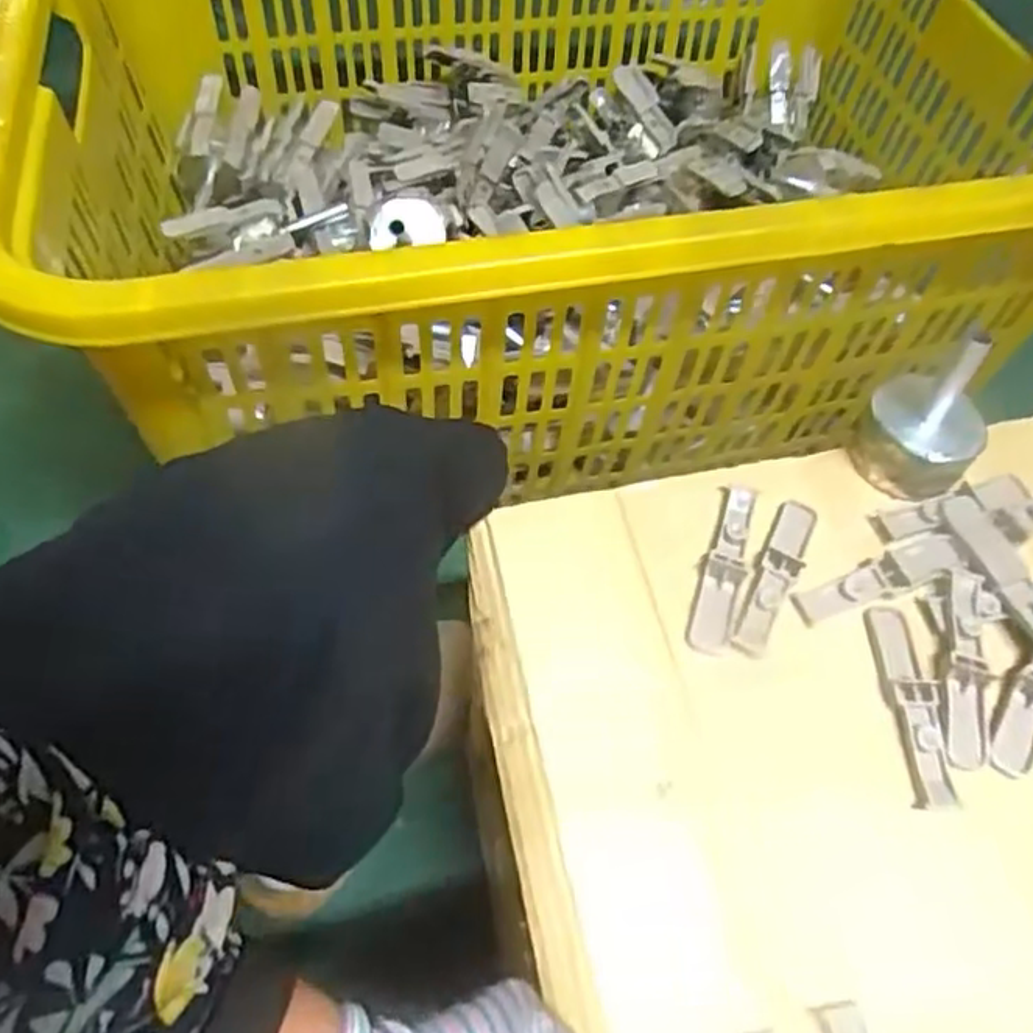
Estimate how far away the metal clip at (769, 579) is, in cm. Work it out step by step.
Endpoints: (805, 504), (742, 652)
Actual size: about 8.6 cm
Size in pixels = sqrt((805 - 742)^2 + (652 - 504)^2) = 161 px
Focal length: about 870 px
Depth = focal length * actual size / size in pixels = 870 * 8.6 / 161 = 46.5 cm
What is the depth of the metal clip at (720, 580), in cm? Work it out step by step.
Endpoints: (742, 486), (705, 653)
Actual size: about 9.2 cm
Size in pixels = sqrt((742 - 705)^2 + (653 - 486)^2) = 171 px
Depth = focal length * actual size / size in pixels = 870 * 9.2 / 171 = 46.8 cm
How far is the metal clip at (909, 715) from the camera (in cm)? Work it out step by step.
Endpoints: (883, 605), (944, 807)
Actual size: about 10.3 cm
Size in pixels = sqrt((944 - 883)^2 + (807 - 605)^2) = 211 px
Depth = focal length * actual size / size in pixels = 870 * 10.3 / 211 = 42.5 cm
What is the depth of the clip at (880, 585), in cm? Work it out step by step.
Endpoints: (802, 619), (954, 543)
Actual size: about 9.1 cm
Size in pixels = sqrt((954 - 802)^2 + (619 - 543)^2) = 170 px
Depth = focal length * actual size / size in pixels = 870 * 9.1 / 170 = 46.6 cm
